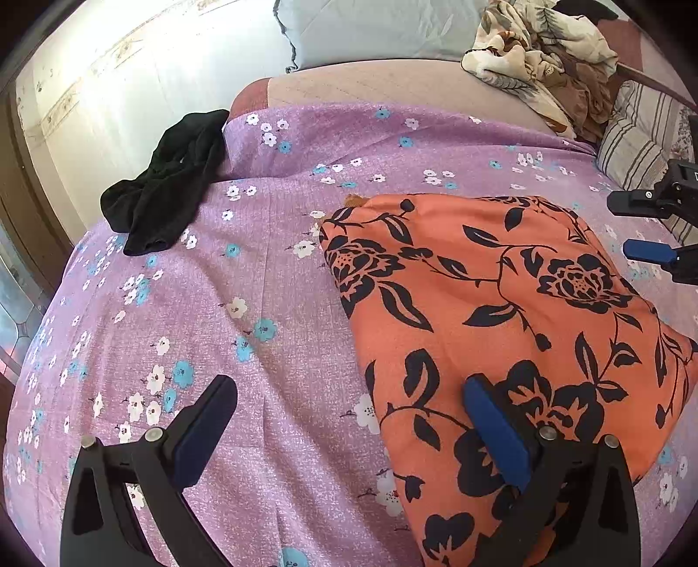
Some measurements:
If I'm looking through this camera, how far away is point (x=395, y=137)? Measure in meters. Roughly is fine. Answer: Looks like 0.39 m.
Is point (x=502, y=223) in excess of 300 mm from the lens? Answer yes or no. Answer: No.
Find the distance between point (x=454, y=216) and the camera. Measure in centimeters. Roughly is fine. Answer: 19 cm, roughly.
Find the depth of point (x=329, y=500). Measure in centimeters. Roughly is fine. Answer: Its depth is about 11 cm.
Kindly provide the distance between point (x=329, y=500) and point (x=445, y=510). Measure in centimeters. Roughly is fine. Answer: They're about 6 cm apart.
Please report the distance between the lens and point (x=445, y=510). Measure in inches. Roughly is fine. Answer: Around 3 in.
